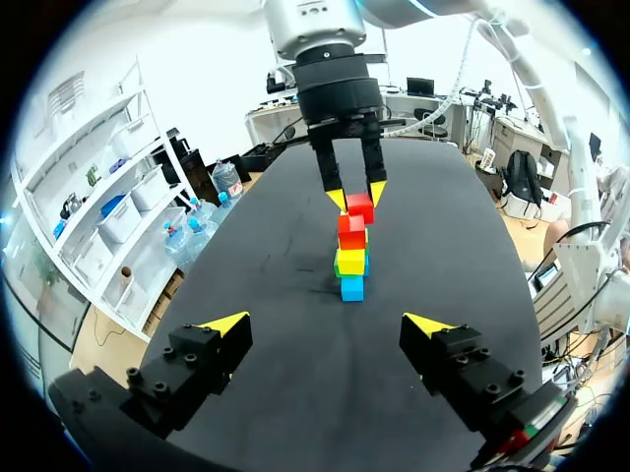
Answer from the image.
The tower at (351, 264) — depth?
I'd estimate 24.3 centimetres.
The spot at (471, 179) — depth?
I'd estimate 47.0 centimetres.
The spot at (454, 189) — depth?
I'd estimate 44.7 centimetres.
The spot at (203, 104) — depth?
I'd estimate 175.5 centimetres.
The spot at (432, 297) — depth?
I'd estimate 27.2 centimetres.
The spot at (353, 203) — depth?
I'd estimate 25.1 centimetres.
